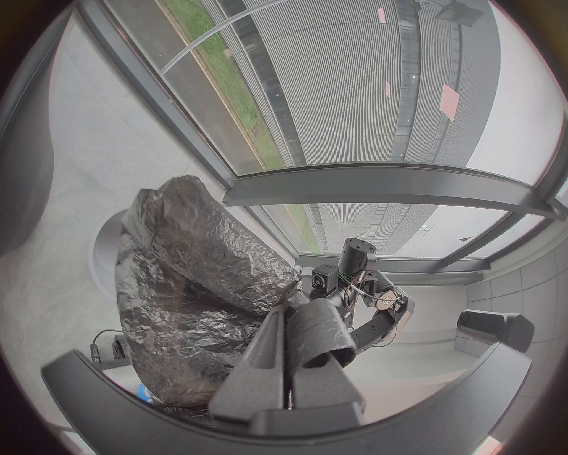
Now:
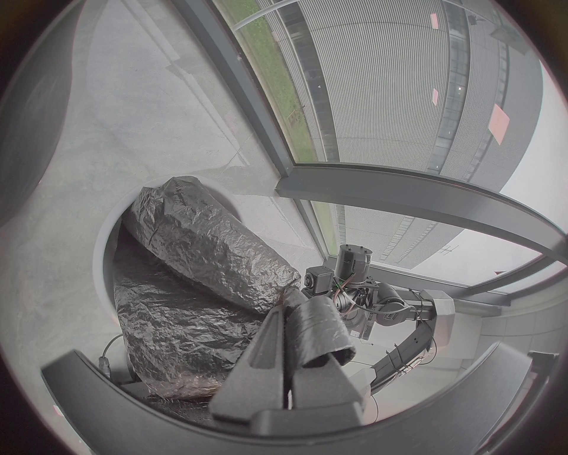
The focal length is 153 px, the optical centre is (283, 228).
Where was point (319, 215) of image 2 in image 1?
[277, 218]
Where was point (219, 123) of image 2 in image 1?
[163, 157]
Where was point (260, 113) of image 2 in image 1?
[196, 141]
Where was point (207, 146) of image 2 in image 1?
[156, 177]
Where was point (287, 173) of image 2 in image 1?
[231, 186]
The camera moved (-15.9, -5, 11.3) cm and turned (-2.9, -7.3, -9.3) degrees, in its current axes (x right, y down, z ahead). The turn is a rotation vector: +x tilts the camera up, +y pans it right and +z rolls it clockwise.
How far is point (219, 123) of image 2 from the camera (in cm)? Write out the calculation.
In image 1: (163, 157)
Lens distortion: too large to triangulate
Depth ≈ 38.6 cm
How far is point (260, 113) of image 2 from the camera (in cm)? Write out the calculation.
In image 1: (196, 141)
Lens distortion: too large to triangulate
Depth ≈ 45.5 cm
